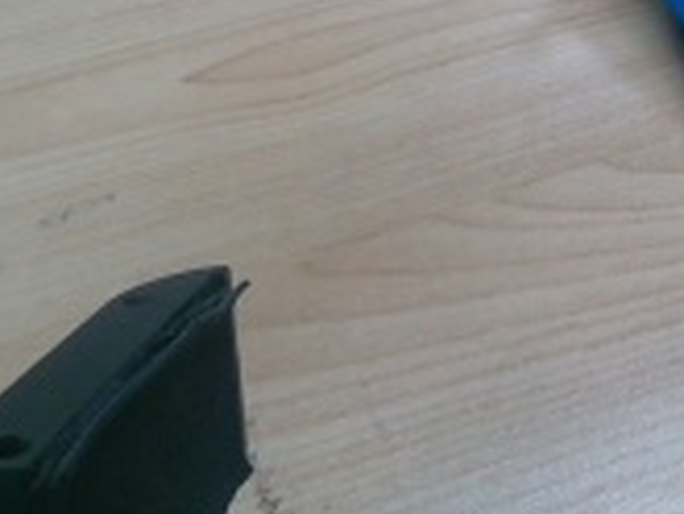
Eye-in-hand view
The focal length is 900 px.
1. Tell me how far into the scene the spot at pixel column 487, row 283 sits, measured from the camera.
Approximately 164 mm.
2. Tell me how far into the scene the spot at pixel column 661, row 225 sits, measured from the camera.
Approximately 167 mm.
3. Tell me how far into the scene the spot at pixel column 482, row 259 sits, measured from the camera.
Approximately 167 mm.
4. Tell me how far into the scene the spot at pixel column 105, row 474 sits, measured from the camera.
Approximately 72 mm.
